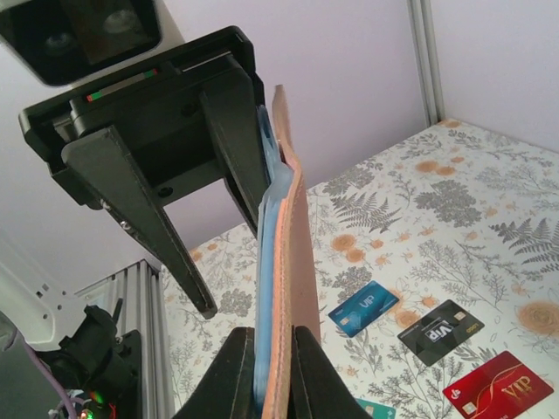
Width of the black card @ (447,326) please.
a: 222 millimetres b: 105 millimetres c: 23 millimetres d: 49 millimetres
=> d
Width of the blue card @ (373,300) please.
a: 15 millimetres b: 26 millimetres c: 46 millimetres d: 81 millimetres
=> c
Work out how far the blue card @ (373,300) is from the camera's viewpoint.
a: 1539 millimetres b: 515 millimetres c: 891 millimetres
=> b
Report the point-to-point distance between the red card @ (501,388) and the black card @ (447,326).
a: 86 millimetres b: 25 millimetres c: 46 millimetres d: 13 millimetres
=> a
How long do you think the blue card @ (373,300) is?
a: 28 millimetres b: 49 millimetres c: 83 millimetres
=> c
